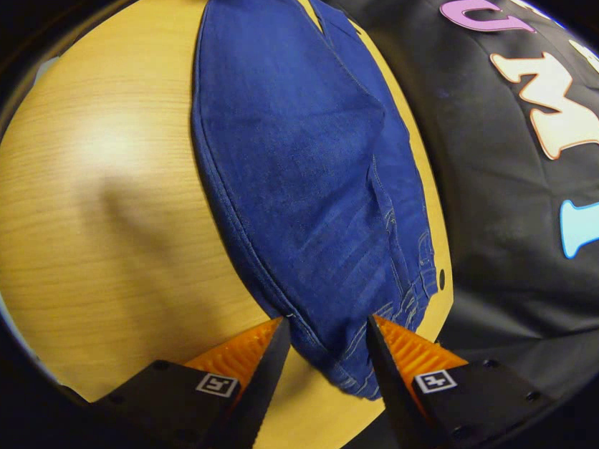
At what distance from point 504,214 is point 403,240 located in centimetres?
41.4

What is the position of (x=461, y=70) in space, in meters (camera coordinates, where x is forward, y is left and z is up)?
(0.366, -0.431, 0.493)

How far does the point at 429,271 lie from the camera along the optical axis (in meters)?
0.346

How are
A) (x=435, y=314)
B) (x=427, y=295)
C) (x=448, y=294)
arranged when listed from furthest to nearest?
(x=448, y=294), (x=435, y=314), (x=427, y=295)

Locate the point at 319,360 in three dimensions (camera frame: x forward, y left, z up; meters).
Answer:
(0.138, -0.012, -0.112)

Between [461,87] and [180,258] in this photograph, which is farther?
[461,87]

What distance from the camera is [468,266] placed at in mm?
519

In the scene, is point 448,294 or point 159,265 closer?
point 159,265

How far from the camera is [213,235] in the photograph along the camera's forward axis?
11.2cm

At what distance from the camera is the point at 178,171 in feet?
0.330

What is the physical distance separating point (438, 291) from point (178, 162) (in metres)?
0.510

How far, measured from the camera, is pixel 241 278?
120 millimetres

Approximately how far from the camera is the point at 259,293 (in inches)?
4.88

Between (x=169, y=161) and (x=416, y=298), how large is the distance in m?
0.331

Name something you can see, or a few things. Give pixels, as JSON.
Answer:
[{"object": "waist", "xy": [358, 346]}]

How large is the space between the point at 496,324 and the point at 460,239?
0.377 metres

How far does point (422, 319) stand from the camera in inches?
11.41

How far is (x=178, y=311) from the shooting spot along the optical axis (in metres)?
0.091
